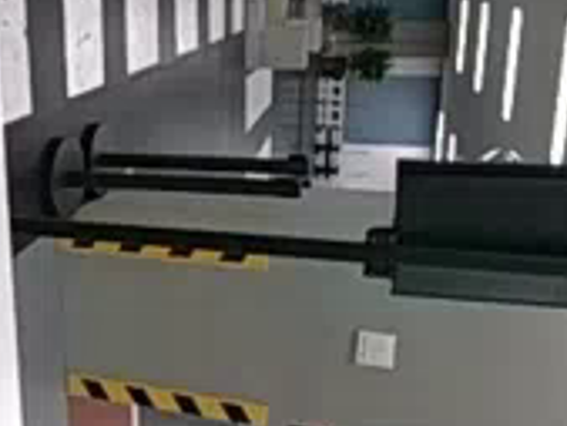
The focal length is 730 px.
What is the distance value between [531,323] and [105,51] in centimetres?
190.4

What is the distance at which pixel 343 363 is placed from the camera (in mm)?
2661

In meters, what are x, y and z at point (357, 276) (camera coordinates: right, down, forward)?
(0.230, 0.211, 2.563)

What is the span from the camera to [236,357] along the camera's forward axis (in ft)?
8.887

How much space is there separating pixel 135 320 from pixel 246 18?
439.2 centimetres

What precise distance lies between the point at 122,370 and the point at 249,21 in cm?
466.4

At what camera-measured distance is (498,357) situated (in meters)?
2.583

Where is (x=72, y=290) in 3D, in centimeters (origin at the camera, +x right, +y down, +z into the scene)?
(-81.3, 30.2, 272.6)

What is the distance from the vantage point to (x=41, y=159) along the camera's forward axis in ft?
8.082

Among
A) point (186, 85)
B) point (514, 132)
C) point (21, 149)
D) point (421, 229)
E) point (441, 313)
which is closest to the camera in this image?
point (421, 229)

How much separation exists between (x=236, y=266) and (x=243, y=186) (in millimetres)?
298

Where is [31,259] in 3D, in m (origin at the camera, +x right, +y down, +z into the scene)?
(-0.874, 0.168, 2.432)

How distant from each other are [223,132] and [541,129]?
9.465 feet

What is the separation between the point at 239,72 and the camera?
6.453 metres

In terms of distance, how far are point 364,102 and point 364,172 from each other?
1075 millimetres

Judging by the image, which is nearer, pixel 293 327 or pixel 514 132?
pixel 293 327

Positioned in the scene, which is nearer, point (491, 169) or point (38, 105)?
point (491, 169)

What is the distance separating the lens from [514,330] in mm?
2551

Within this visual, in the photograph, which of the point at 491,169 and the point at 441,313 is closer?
the point at 491,169

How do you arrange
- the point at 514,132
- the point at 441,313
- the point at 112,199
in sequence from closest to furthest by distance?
the point at 441,313, the point at 112,199, the point at 514,132

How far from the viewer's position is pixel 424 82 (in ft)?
36.752

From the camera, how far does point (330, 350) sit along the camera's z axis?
8.708 ft

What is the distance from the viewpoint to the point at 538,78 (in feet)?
23.510
